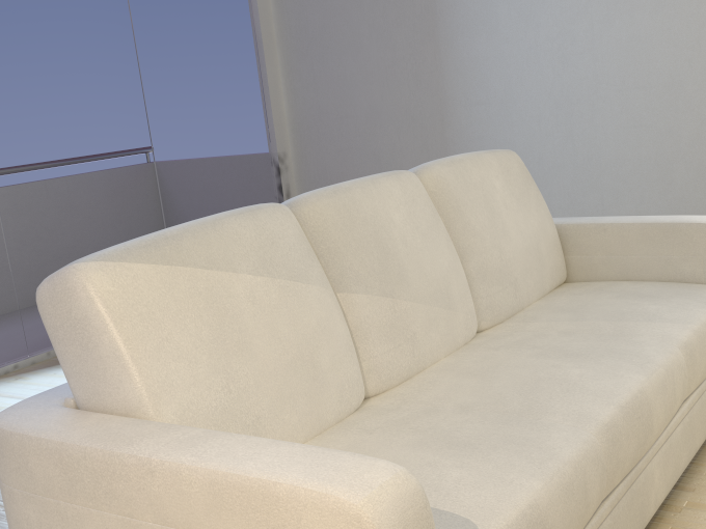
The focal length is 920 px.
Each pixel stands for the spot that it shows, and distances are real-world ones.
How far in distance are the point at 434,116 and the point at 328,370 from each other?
356cm

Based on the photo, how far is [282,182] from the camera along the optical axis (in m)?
5.93

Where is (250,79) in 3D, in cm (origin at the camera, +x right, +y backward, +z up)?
(-63, -572, 114)

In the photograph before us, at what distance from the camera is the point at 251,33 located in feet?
18.8

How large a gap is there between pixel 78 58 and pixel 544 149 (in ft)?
8.09

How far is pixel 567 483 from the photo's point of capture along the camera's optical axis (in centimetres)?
165

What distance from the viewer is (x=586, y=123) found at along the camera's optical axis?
15.9 feet

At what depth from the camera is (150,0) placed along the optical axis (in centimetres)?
505

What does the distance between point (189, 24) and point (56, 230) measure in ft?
4.92

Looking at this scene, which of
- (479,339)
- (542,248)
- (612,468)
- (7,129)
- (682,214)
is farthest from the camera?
(682,214)

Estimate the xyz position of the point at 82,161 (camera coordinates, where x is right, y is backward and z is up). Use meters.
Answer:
(-1.36, -4.69, 0.52)

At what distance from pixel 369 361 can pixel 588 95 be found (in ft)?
10.2

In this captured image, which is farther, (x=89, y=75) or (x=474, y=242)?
(x=89, y=75)

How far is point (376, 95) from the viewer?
18.2 feet

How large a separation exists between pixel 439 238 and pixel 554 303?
1.68 ft

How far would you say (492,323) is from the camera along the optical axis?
2646 mm

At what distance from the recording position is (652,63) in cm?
459

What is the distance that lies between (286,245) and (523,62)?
3.30m

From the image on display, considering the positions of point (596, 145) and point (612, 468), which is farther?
point (596, 145)

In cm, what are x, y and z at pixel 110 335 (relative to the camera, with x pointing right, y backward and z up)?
(-43, -163, -13)

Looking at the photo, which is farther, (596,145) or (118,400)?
(596,145)

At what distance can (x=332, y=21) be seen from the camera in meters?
5.60

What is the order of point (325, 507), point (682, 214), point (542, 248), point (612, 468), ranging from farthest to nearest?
point (682, 214), point (542, 248), point (612, 468), point (325, 507)
